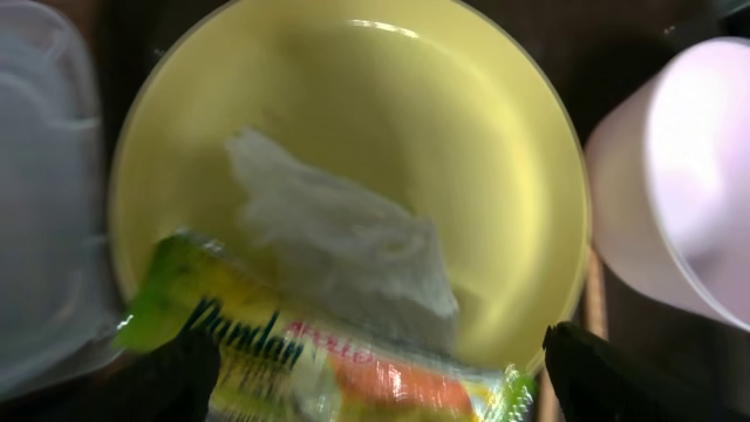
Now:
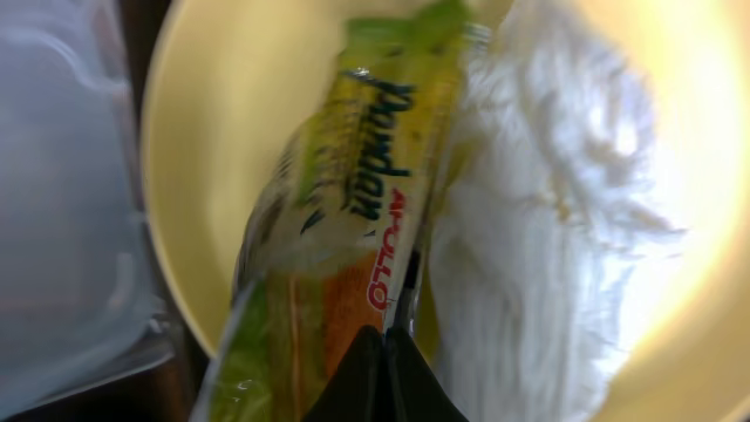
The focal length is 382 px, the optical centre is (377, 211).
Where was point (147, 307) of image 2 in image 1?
[94, 318]
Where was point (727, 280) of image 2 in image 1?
[524, 299]
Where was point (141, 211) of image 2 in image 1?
[93, 236]
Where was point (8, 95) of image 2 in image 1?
out of view
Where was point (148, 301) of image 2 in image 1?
[96, 313]
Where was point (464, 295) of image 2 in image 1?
[357, 308]
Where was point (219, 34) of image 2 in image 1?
[181, 102]
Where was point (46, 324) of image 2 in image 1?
out of view
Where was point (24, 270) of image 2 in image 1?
out of view
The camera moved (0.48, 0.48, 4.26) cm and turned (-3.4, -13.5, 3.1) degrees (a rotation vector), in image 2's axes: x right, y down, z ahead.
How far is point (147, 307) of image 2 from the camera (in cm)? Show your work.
In image 1: (94, 318)
Lens distortion: small
With the camera's turn undone = (94, 318) rotated by (3.4, 13.5, -3.1) degrees = (222, 293)
Parallax in x = 222 - 147 = 75 px
Pixels from centre = 222 - 377 = -155 px
Depth = (focal length * move right - pixels from centre * move ahead) / parallax = (382 * 0.48 - (-155) * 4.26) / 75 = (183.36 - (-660.3)) / 75 = 843.66 / 75 = 11.2 cm
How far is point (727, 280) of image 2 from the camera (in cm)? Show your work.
In image 1: (524, 299)
Lens distortion: small
With the camera's turn undone = (524, 299) rotated by (3.4, 13.5, -3.1) degrees = (642, 274)
Parallax in x = 642 - 727 = -85 px
Pixels from centre = 642 - 377 = 265 px
Depth = (focal length * move right - pixels from centre * move ahead) / parallax = (382 * 0.48 - 265 * 4.26) / (-85) = (183.36 - 1128.9) / (-85) = -945.54 / (-85) = 11.1 cm
